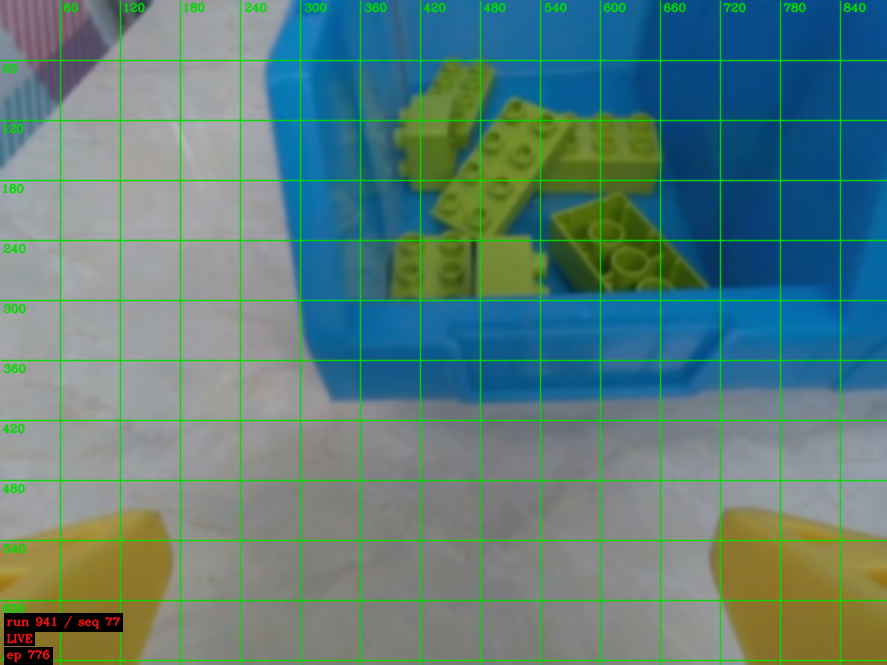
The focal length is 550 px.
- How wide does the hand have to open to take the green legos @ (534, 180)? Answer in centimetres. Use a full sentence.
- The physical width of the green legos @ (534, 180) comes out to 3.3 cm.
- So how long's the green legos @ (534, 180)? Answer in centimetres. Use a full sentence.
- The real-world length of the green legos @ (534, 180) comes to approximately 6.2 cm.
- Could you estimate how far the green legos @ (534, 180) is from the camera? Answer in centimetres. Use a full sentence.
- The distance between the camera and the green legos @ (534, 180) comes out to 22.6 cm.
